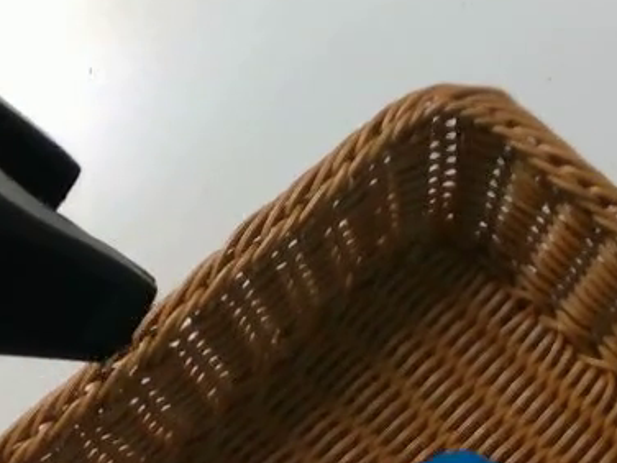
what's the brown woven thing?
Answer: it's a wicker basket.
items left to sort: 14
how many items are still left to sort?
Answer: there are 14 items left to sort.
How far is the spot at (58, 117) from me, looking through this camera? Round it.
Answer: Roughly 49 centimeters
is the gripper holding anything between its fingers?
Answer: no, i can't see anything held between its fingers.
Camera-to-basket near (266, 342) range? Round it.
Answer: Roughly 41 centimeters
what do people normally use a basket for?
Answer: holding or carrying things
